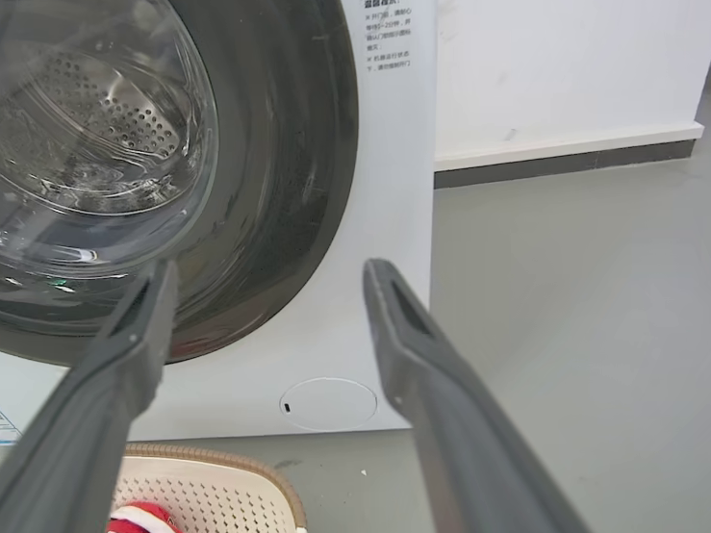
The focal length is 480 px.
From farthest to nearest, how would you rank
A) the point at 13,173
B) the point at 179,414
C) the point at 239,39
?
1. the point at 179,414
2. the point at 13,173
3. the point at 239,39

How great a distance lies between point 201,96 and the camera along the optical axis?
13.26 inches

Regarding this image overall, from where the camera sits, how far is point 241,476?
0.471m

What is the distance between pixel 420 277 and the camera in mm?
460

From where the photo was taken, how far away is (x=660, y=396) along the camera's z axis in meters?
0.684

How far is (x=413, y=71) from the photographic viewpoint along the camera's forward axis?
13.24 inches

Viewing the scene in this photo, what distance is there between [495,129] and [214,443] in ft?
2.663

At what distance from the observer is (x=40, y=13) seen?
1.051ft

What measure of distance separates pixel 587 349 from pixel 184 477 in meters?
0.575

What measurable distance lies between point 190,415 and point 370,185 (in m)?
0.392

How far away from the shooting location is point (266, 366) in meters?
0.531

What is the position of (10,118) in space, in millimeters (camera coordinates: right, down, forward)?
(-310, -134, 374)

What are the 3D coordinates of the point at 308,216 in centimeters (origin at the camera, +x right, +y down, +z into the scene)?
(-3.5, -3.7, 35.3)

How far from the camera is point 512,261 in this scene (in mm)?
908

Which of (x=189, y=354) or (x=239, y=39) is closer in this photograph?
(x=239, y=39)

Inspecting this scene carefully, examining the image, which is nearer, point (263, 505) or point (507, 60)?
point (263, 505)

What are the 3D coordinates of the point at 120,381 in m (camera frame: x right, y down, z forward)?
(-0.041, 0.021, 0.079)

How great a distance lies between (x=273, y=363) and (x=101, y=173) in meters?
0.271

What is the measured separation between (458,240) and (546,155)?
298mm

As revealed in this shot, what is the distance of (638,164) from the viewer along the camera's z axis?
111.1 centimetres

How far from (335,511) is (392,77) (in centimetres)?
49.1

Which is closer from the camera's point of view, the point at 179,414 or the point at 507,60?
the point at 179,414

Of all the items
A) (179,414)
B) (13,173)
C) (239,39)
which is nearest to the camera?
(239,39)
